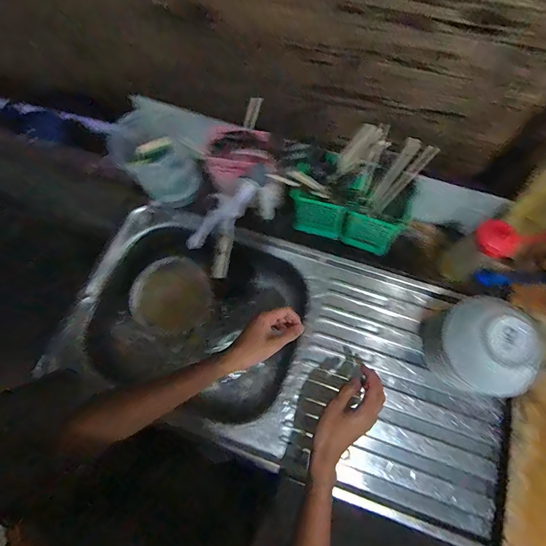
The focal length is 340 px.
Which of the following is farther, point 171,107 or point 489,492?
point 171,107

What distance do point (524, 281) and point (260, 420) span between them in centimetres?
59.9

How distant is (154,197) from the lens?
0.784 meters

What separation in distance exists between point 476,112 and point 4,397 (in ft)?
3.233

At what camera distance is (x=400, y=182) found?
1.837 feet

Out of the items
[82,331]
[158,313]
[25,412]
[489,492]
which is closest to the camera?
[489,492]

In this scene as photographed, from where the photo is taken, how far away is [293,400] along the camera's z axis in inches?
25.39

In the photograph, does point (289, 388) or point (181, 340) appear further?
point (181, 340)

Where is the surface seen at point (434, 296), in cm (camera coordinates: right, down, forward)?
(33.2, 4.7, 67.0)

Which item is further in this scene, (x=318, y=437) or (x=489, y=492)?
(x=489, y=492)

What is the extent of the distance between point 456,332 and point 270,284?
1.440 ft

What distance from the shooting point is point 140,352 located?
784 mm

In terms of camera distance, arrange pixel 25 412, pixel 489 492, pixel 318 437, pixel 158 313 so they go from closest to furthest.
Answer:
1. pixel 318 437
2. pixel 489 492
3. pixel 25 412
4. pixel 158 313

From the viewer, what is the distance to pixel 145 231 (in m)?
0.803

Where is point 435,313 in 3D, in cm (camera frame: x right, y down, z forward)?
(33.0, 8.1, 66.3)

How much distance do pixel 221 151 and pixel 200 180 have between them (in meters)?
0.151

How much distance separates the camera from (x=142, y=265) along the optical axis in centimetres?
81.2

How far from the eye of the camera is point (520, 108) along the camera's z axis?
522 millimetres

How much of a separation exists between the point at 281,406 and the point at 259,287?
0.304 m

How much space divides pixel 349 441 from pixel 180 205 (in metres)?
0.598

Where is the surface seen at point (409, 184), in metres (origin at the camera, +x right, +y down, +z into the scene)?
(0.234, -0.153, 0.560)

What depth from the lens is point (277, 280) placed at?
0.846m

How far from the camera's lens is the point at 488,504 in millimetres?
558
